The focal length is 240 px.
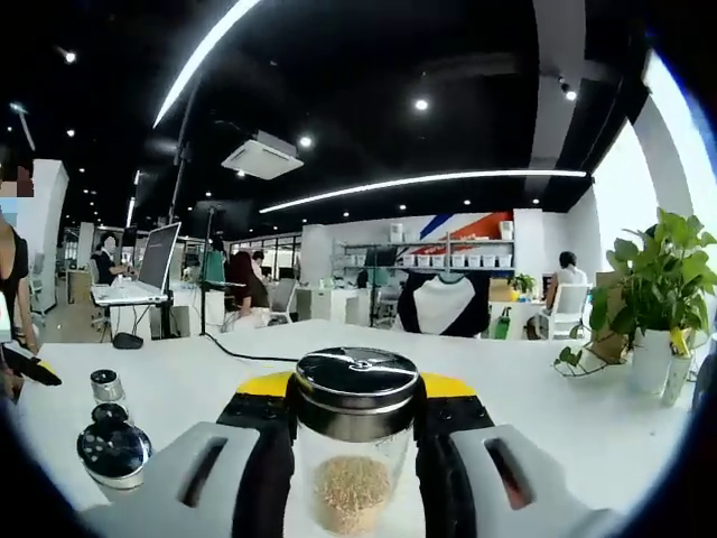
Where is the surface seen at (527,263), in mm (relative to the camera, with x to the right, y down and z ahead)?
(3315, -90, 3711)

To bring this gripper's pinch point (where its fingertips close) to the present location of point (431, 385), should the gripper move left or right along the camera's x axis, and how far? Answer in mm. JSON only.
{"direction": "right", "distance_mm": 21}

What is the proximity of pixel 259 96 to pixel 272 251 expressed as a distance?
13.420ft

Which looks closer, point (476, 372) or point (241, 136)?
point (476, 372)

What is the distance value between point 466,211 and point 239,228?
177.62 inches

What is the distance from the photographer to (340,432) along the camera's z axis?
77 millimetres

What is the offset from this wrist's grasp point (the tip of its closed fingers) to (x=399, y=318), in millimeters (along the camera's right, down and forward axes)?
(198, 185, 977)

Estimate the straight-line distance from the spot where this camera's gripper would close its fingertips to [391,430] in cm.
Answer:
4.9

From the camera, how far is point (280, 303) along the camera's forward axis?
7.954 ft

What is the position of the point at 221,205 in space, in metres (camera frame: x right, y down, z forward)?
(-1.165, -0.546, 1.768)

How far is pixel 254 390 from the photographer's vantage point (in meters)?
0.079

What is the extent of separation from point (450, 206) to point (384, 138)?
8.453ft

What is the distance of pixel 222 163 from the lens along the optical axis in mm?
2841

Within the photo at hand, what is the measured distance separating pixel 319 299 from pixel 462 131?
3.136 m

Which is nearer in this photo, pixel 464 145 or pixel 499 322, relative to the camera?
pixel 499 322

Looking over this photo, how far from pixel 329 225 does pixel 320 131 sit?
124.11 inches

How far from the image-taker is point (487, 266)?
4044 millimetres

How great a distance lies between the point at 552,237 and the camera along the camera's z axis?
11.458 feet

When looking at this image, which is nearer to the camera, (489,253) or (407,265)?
(489,253)

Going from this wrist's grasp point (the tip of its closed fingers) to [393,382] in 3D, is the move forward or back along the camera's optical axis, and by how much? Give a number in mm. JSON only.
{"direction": "back", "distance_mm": 43}

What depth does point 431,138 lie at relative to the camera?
283.0 cm

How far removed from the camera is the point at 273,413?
0.216 feet

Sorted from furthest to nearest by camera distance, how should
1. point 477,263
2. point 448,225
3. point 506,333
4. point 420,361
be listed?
1. point 448,225
2. point 477,263
3. point 506,333
4. point 420,361

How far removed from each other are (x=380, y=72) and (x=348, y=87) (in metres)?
0.418

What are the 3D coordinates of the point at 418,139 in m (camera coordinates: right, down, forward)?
(0.887, -1.825, 2.912)

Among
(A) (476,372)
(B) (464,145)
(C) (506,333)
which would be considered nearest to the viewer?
(A) (476,372)

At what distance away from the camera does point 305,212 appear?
5.710m
